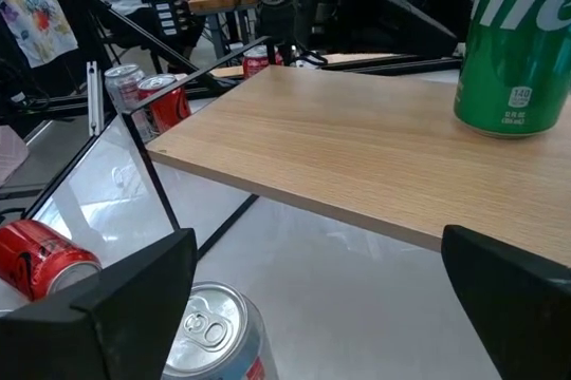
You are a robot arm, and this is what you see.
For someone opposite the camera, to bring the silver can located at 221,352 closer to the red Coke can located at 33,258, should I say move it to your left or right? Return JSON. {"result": "right"}
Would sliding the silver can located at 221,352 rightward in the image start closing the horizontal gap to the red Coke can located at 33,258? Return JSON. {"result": "no"}
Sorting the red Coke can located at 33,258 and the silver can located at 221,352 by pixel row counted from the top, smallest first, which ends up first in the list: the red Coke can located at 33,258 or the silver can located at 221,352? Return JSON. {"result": "the red Coke can"}
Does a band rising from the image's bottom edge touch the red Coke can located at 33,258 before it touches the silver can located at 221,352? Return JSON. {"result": "no"}
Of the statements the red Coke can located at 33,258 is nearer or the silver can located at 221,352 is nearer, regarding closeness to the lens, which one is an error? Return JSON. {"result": "the red Coke can is nearer"}
